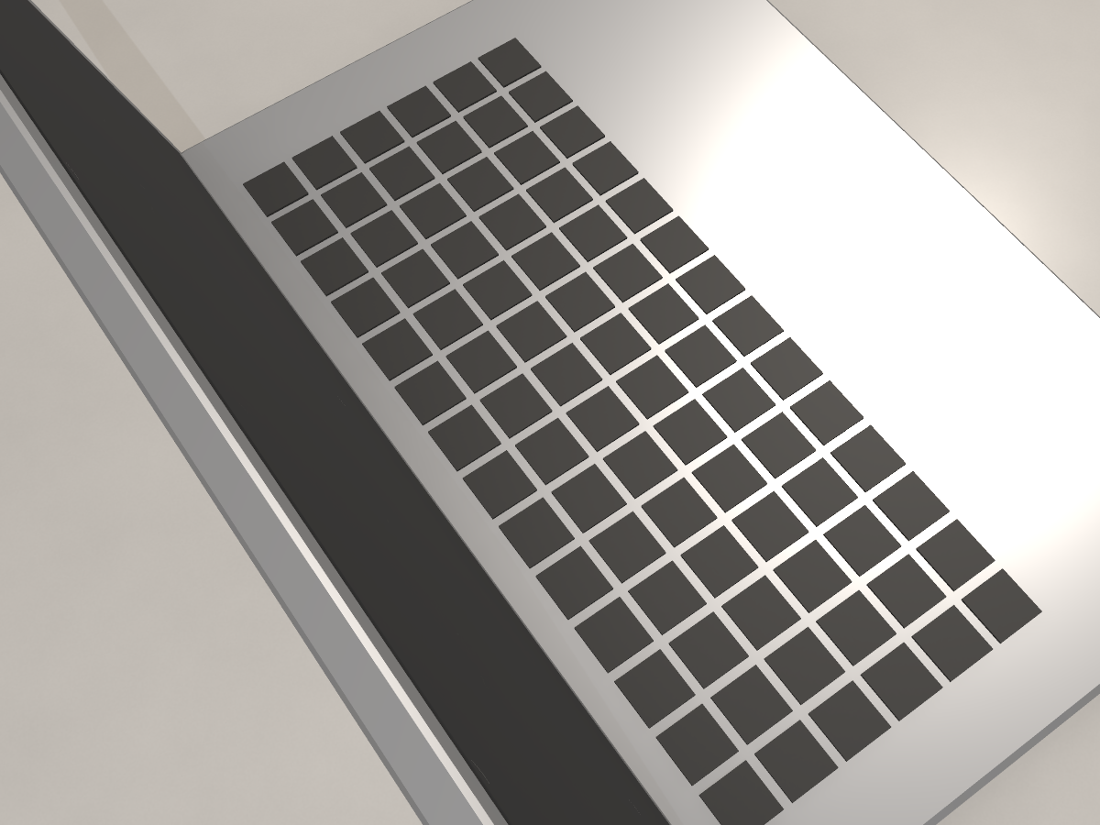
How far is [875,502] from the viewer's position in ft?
1.324

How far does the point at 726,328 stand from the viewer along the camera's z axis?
431 mm

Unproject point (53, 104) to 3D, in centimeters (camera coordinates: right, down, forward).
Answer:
(-10.2, -6.4, 28.2)

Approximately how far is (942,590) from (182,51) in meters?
0.327

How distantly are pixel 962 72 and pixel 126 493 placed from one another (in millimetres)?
325

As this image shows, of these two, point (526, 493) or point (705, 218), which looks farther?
point (705, 218)

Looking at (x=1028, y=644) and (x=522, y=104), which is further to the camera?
(x=522, y=104)

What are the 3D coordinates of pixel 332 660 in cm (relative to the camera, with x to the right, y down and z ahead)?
(-3.1, 3.5, 19.4)

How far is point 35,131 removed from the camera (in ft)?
0.797

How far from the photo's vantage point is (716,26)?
49.1 cm

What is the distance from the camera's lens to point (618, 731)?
1.226 feet

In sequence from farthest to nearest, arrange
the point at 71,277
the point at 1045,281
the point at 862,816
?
1. the point at 1045,281
2. the point at 862,816
3. the point at 71,277

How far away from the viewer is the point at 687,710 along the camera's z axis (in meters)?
0.376

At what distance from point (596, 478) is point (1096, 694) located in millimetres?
152

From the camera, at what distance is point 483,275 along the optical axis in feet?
1.447

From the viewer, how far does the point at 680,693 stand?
37.7 centimetres

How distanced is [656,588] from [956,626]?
8.5 centimetres

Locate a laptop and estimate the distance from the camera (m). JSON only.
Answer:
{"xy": [607, 408], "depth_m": 0.418}
